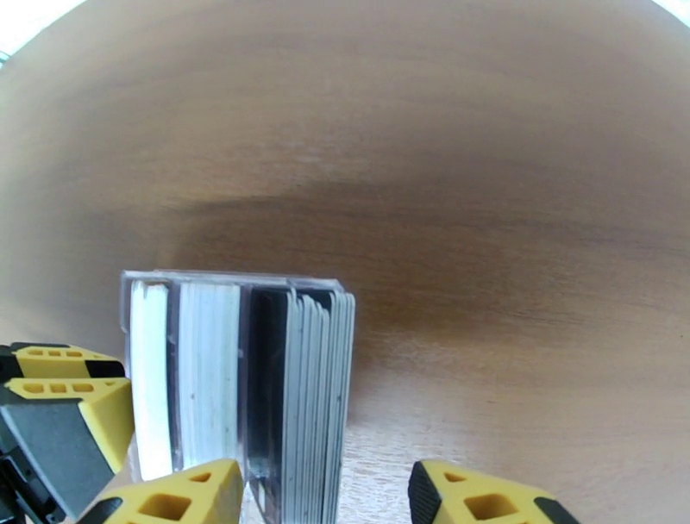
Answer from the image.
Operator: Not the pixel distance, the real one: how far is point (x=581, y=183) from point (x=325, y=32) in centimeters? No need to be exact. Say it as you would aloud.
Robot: sixteen centimetres
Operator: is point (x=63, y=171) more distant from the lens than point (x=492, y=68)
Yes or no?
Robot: yes
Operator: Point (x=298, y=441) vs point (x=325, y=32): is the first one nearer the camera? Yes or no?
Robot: yes
